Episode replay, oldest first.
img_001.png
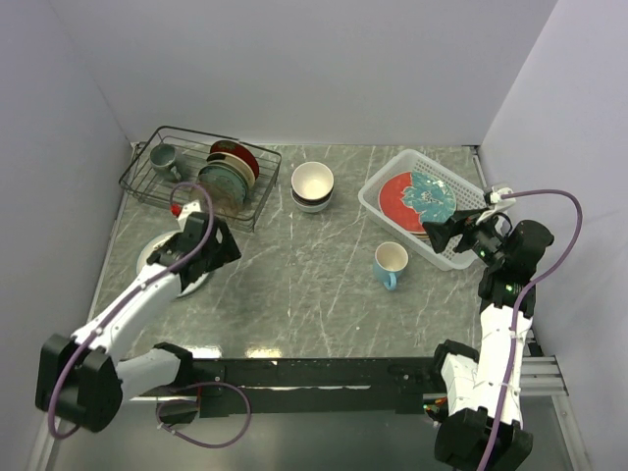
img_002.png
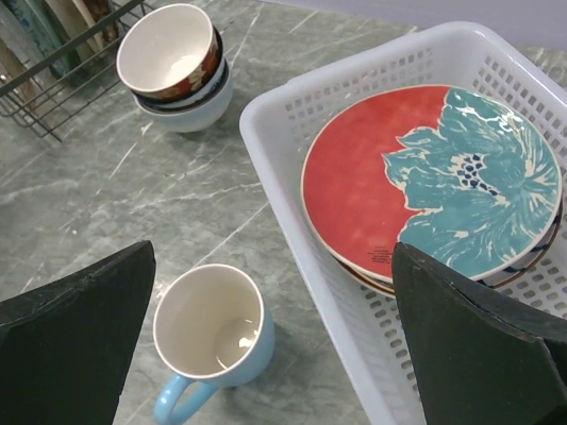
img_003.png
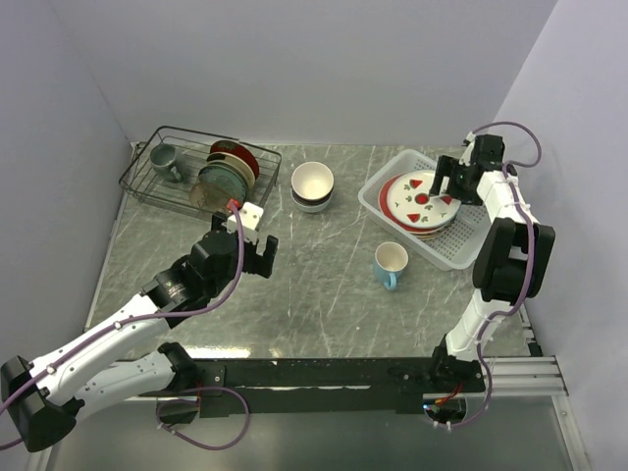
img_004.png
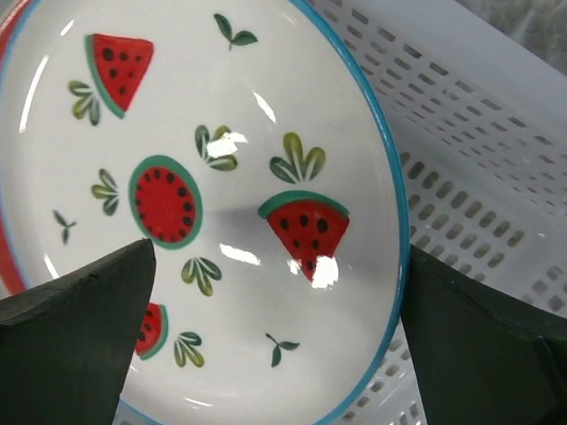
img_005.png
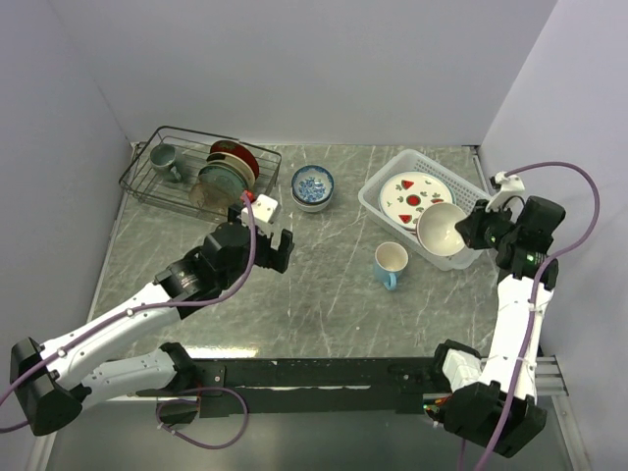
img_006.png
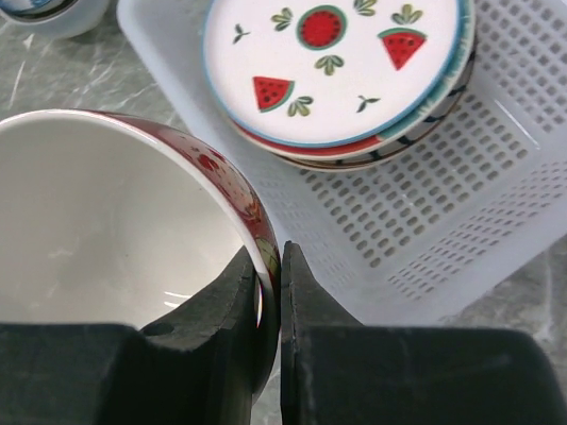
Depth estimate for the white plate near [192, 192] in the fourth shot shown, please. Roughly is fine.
~6 inches
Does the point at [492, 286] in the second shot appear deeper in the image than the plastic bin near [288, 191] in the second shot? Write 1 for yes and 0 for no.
0
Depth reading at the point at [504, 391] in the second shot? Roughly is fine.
~3 inches
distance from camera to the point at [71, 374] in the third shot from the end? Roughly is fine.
~4 inches
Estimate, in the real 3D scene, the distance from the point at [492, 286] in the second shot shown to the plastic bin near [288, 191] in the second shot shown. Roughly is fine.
~7 inches
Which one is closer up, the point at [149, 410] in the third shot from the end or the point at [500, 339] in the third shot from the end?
the point at [500, 339] in the third shot from the end
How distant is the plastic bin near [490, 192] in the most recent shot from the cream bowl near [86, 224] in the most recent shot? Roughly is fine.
~12 inches
